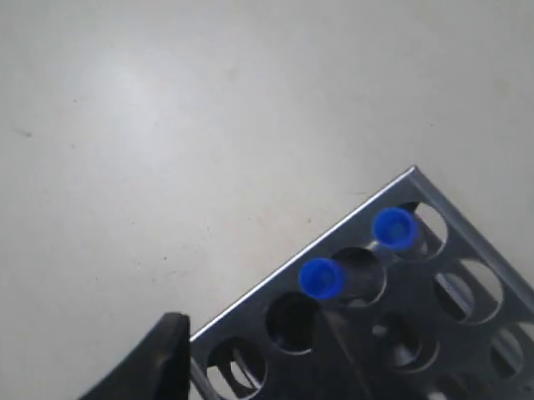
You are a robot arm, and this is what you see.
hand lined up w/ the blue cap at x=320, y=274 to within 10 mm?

Nope

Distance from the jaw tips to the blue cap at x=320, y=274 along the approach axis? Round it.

About 2 cm

